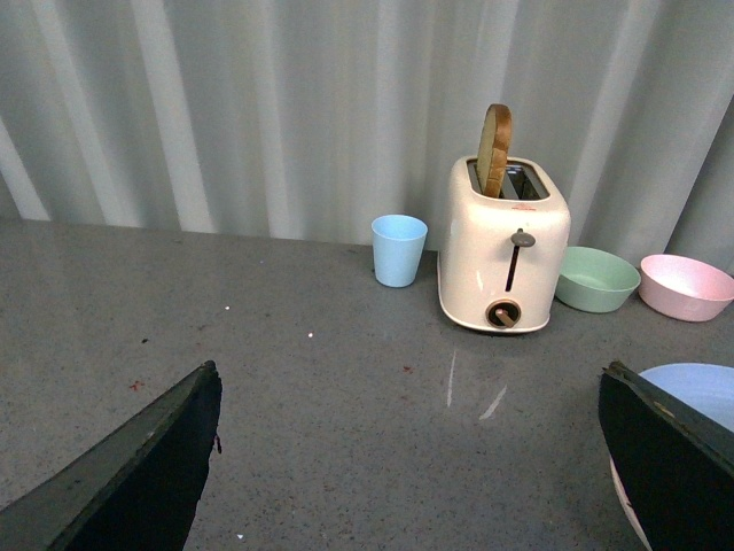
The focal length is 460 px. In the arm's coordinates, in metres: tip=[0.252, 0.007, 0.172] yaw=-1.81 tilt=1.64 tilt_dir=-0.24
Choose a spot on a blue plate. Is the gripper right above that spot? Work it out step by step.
Blue plate: at (700, 397)
Spot straight below the gripper: below the image
Error right in the image ~ 0.302 m
Error up in the image ~ 0.246 m
Image right, in the arm's axes = (cos(yaw), sin(yaw)) = (cos(-1.81), sin(-1.81)) = (-0.237, -0.972)
Image up, in the arm's axes = (-sin(yaw), cos(yaw)) = (0.972, -0.237)
Move = error right * image right + error up * image up = 0.302 * (-0.237, -0.972) + 0.246 * (0.972, -0.237) = (0.168, -0.352) m
Target = tip + move = (0.252, 0.007) + (0.168, -0.352) = (0.420, -0.345) m
Length of the move = sqrt(0.168**2 + (-0.352)**2) = 0.390 m
Lined up (within 0.02 m)? 0.390 >= 0.02, so no
